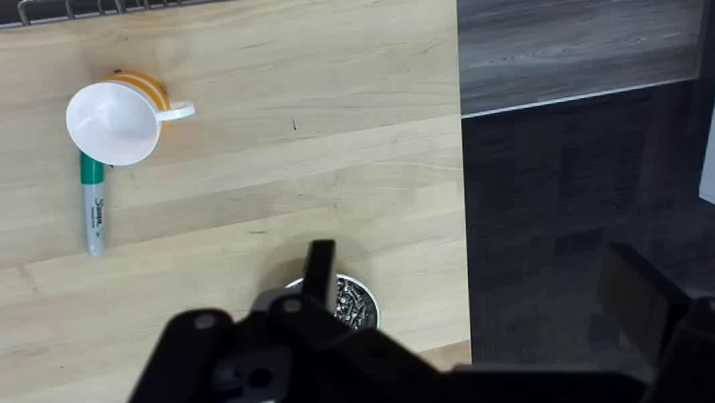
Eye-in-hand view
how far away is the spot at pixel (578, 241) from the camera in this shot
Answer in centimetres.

Approx. 181.2 centimetres.

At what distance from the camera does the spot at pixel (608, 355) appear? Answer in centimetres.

Approx. 206.6 centimetres.

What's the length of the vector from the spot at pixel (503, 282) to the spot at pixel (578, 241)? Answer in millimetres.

Approx. 321 millimetres.

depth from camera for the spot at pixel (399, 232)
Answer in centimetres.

Approx. 62.4 centimetres.

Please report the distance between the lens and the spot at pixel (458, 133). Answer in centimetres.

Approx. 58.6 centimetres.

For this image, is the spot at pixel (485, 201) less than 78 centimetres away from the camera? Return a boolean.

False

